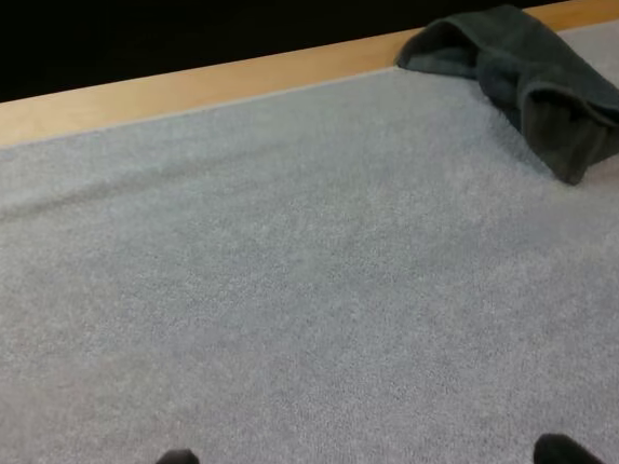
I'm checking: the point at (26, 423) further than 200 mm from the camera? Yes.
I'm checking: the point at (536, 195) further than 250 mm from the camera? Yes.
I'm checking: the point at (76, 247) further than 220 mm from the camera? Yes.
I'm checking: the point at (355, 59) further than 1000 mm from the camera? No.
